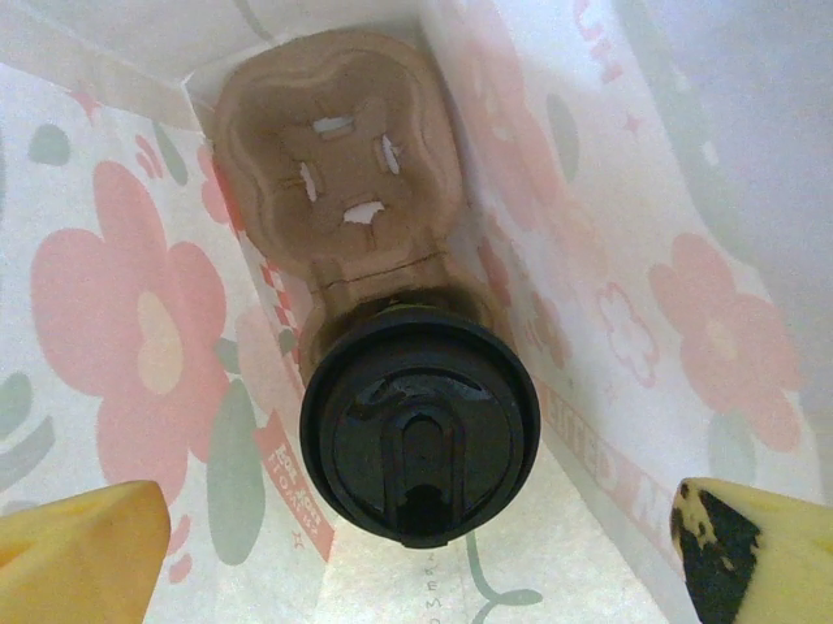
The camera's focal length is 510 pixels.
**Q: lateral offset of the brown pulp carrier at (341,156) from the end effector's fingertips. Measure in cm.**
4cm to the left

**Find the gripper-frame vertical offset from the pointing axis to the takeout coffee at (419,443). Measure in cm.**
5cm down

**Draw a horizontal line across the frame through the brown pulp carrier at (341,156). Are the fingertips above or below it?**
Below

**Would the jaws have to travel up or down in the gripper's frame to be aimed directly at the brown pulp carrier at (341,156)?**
Up

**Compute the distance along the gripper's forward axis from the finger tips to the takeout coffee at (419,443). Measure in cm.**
About 7cm

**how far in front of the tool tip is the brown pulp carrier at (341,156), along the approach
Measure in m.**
About 0.22m

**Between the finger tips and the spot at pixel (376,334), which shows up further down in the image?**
The finger tips

